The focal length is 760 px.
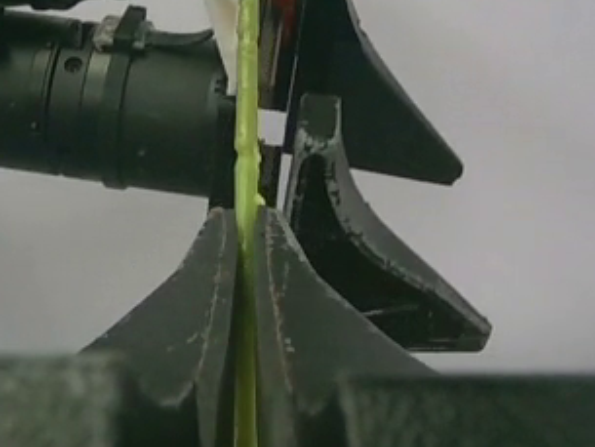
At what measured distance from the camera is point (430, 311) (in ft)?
0.842

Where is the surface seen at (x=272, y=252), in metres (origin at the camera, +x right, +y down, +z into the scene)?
(-0.004, 0.004, 0.116)

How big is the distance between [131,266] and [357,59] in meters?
0.453

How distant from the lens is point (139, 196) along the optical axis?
67.0 cm

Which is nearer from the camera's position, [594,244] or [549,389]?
[549,389]

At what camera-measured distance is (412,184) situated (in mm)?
713

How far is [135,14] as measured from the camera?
246 mm

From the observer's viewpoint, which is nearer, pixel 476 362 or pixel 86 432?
pixel 86 432

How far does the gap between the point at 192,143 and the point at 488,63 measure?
0.489 metres

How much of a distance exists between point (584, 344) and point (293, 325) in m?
0.793

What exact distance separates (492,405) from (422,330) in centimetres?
23.4

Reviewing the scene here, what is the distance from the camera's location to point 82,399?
0.033m

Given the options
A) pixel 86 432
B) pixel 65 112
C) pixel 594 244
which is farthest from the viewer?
pixel 594 244

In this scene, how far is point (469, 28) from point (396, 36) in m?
0.064

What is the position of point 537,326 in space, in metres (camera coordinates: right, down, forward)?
(0.242, 0.103, 0.800)

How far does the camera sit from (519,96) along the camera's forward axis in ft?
2.261

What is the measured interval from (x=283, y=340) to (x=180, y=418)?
0.043 metres

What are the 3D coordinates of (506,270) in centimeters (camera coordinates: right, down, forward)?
(20.4, 4.4, 76.7)

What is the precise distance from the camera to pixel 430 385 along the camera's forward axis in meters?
0.034

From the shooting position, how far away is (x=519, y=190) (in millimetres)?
731

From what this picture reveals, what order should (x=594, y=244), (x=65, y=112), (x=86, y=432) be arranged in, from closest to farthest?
1. (x=86, y=432)
2. (x=65, y=112)
3. (x=594, y=244)

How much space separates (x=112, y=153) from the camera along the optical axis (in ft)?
0.809
